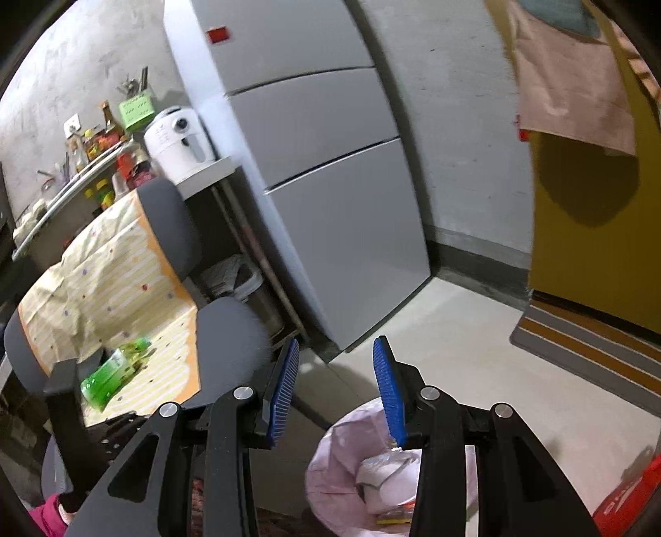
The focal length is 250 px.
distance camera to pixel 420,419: 6.6 cm
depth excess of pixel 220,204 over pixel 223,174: 37.2 cm
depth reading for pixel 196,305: 57.9 cm
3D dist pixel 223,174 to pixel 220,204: 41.4 cm
